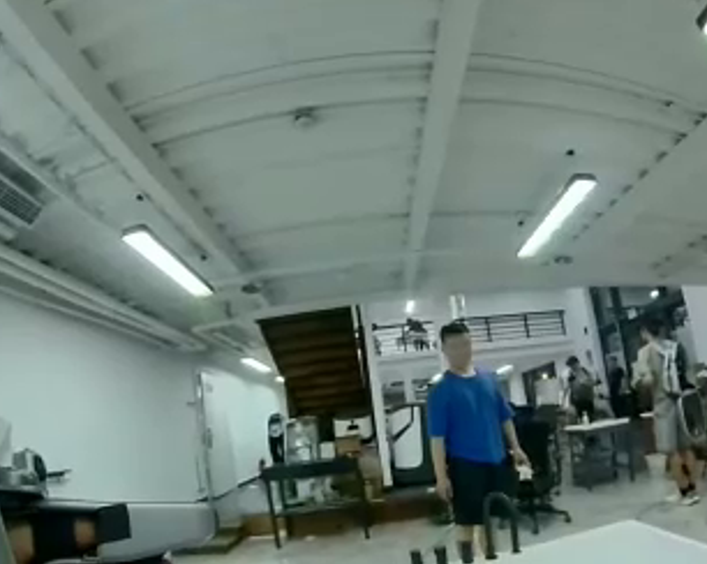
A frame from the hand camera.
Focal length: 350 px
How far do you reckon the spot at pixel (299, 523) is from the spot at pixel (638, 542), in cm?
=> roughly 322.2 cm
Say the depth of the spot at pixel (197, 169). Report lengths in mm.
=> It's 2251 mm away.
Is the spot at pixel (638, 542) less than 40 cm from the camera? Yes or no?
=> no
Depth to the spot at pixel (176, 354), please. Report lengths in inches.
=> About 174.1 in from the camera.
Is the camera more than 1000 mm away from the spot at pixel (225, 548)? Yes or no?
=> yes
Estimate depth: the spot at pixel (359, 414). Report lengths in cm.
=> Around 434.1 cm.
